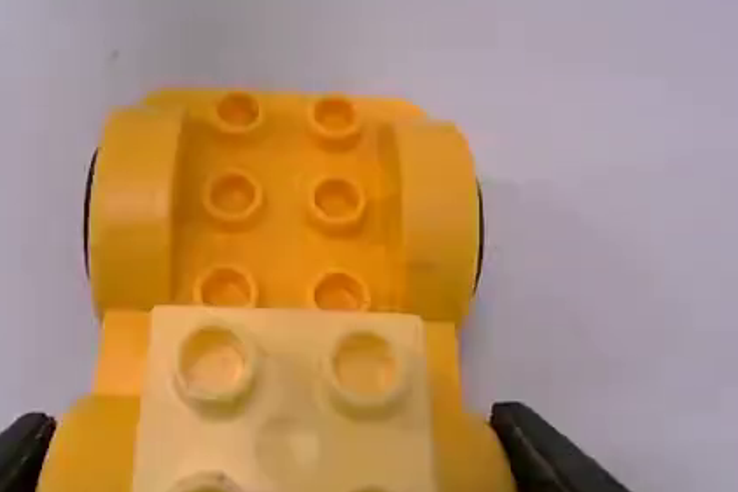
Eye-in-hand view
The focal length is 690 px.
toward the chassis at 287,156, the camera-relative depth direction for the studded block at 284,471: farther
Along the image's vertical axis, the studded block at 284,471 is displaced from the chassis at 287,156 in this direction: down.
